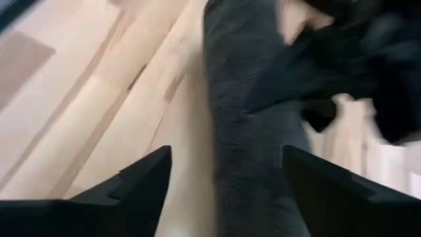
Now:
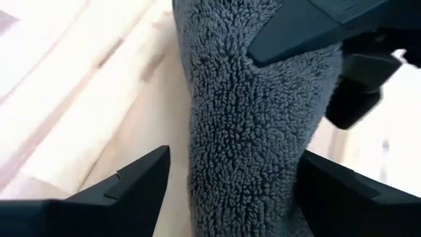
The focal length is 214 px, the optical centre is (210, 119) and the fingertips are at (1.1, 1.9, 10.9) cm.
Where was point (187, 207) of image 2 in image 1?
[213, 206]
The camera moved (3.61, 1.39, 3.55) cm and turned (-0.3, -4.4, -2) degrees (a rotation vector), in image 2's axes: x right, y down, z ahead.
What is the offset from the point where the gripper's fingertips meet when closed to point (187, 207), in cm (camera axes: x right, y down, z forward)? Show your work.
Match in image 1: (213, 206)
Lens distortion: small
Without the rotation = (213, 206) rotated by (0.3, 4.4, 2) degrees = (226, 205)
Shift in x = 226 − 187 = 39 px
Pixels from centre = 226 − 210 = 16 px
Depth = (focal length × move right − pixels from centre × move ahead) / shift = (214 × 3.61 − 16 × 3.55) / 39 = (772.54 − 56.8) / 39 = 715.74 / 39 = 18.4 cm
Right of the camera = (x − centre x) × depth / focal length = (187 − 210) × 18.4 / 214 = -2.0 cm
Down from the camera = (y − centre y) × depth / focal length = (207 − 119) × 18.4 / 214 = 7.6 cm
From the fingertips = (right, down, depth) − fingertips = (-2.0, 7.6, 18.4) − (1.1, 1.9, 10.9) = (-3.1, 5.7, 7.5) cm
Between the fingers? no
